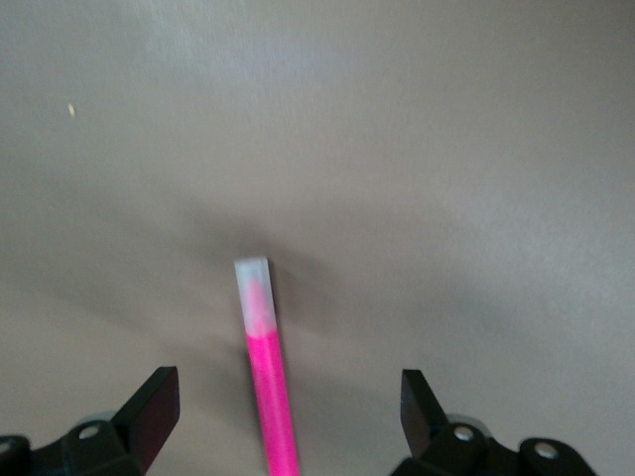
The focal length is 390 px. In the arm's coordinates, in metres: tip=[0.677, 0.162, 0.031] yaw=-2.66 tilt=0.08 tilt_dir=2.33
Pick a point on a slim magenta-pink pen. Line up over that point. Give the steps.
Slim magenta-pink pen: at (266, 377)
Going straight down, the gripper lands at: (296, 347)
Gap right in the image ≈ -0.015 m
Gap up in the image ≈ -0.010 m
Image right, in the arm's axes = (cos(yaw), sin(yaw)) = (cos(-2.66), sin(-2.66)) = (-0.886, -0.463)
Image up, in the arm's axes = (-sin(yaw), cos(yaw)) = (0.463, -0.886)
Move = gap right × image right + gap up × image up = -0.015 × (-0.886, -0.463) + (-0.010) × (0.463, -0.886) = (0.009, 0.016) m
Goal = tip + move = (0.677, 0.162) + (0.009, 0.016) = (0.686, 0.178) m
Distance to move = √(0.009² + 0.016²) = 0.018 m
Lined up already (within 0.02 m)? 0.018 < 0.02, so yes
